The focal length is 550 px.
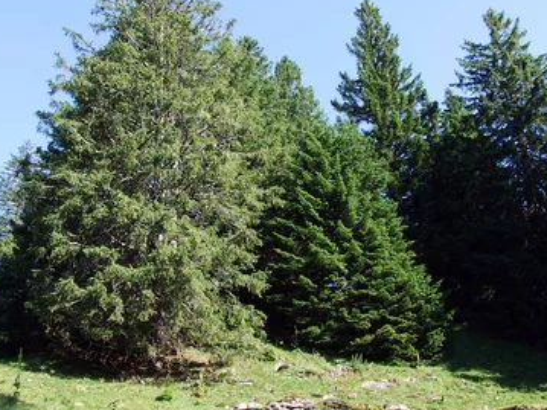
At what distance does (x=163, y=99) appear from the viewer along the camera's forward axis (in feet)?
57.8

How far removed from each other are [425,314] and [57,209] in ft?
44.5

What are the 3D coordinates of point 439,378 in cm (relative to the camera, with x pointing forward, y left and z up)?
(1774, -522, -549)

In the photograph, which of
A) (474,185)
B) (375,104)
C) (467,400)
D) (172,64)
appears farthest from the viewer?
(375,104)

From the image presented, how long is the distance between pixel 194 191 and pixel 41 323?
622cm

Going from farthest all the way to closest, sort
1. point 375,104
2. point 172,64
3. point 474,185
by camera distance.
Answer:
point 375,104, point 474,185, point 172,64

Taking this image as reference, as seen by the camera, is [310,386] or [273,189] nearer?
[310,386]

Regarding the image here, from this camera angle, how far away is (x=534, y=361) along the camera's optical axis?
21.3m

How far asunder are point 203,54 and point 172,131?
3890 mm

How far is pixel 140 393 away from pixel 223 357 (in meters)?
3.19

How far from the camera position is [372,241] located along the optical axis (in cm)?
2173

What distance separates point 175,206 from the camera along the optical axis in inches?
669

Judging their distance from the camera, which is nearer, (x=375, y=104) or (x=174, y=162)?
(x=174, y=162)

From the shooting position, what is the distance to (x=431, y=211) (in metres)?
29.1

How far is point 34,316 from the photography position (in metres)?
17.3

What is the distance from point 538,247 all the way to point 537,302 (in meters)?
2.49

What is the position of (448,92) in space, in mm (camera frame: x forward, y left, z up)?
(34616, -10749, 6971)

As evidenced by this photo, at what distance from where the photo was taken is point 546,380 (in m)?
18.3

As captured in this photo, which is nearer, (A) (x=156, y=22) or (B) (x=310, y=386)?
(B) (x=310, y=386)

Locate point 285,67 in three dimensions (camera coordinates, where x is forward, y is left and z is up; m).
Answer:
(35.82, -0.75, 8.94)

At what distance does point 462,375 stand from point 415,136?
16.5 m

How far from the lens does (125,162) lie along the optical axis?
16355 mm

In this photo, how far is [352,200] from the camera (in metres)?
22.5
